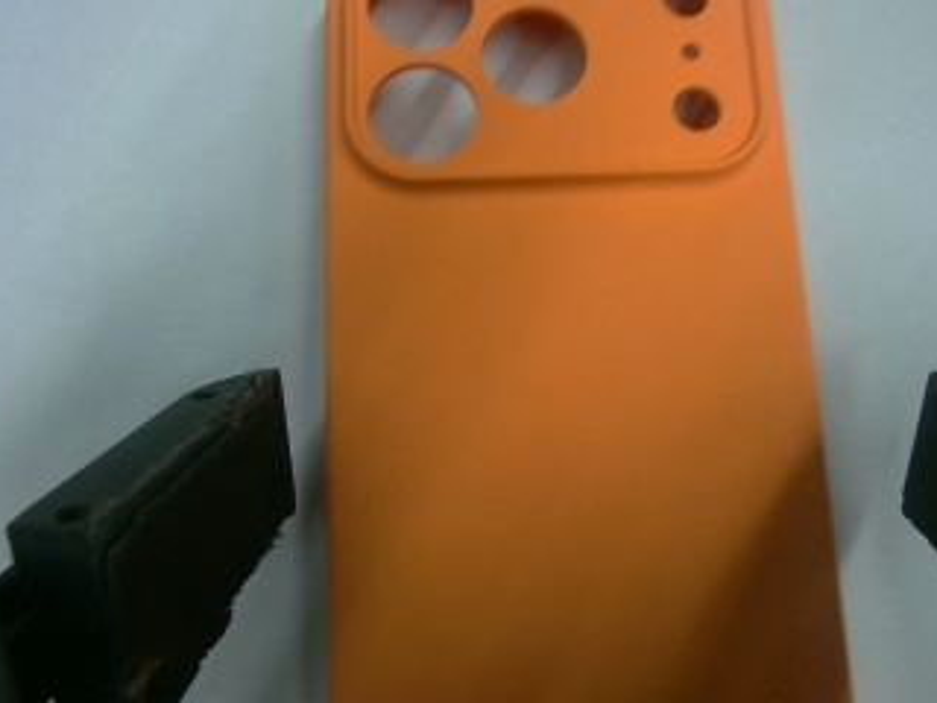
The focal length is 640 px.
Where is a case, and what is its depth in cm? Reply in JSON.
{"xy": [566, 440], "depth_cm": 9.3}
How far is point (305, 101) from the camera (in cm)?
11.3
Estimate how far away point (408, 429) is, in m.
0.092
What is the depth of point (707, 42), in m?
0.102
